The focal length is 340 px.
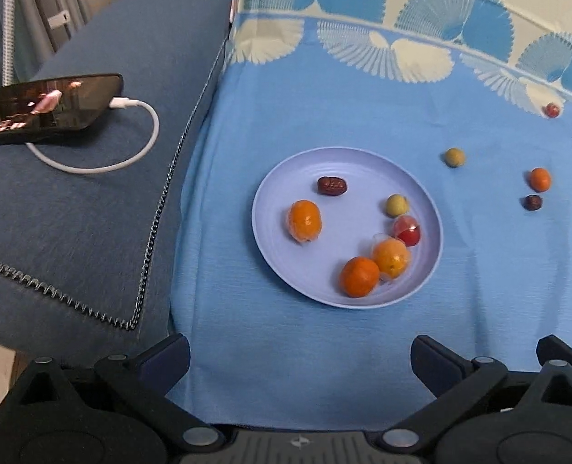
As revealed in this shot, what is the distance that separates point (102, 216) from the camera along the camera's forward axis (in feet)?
0.744

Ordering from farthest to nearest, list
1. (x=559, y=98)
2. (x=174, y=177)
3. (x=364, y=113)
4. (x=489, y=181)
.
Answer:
(x=559, y=98) > (x=364, y=113) > (x=489, y=181) > (x=174, y=177)

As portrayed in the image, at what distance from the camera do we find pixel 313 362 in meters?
0.285

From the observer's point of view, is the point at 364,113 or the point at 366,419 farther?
the point at 364,113

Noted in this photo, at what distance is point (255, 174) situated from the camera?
0.397 metres

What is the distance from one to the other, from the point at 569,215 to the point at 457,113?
24.7cm

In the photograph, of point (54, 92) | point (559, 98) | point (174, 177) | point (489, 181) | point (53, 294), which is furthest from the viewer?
point (559, 98)

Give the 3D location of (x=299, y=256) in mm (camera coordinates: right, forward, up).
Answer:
(13, 337, -25)

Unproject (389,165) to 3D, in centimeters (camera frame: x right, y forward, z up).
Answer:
(12.1, 38.4, 8.0)

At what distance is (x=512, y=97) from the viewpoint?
1.735ft

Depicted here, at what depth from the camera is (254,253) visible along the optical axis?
0.337 m

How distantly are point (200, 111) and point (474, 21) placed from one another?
0.580 meters

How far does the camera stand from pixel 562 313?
11.89 inches

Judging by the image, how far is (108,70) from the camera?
27.2 centimetres

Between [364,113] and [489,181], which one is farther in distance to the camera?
[364,113]

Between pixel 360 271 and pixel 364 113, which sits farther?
pixel 364 113

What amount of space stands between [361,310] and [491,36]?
66.1 cm

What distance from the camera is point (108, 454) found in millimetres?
47

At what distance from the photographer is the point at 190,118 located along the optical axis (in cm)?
40.0

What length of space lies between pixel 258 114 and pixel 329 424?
397 millimetres

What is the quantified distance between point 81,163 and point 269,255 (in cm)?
18.7

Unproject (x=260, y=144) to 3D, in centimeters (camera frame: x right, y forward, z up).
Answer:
(-3.3, 42.7, 11.3)

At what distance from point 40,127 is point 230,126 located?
0.268 metres
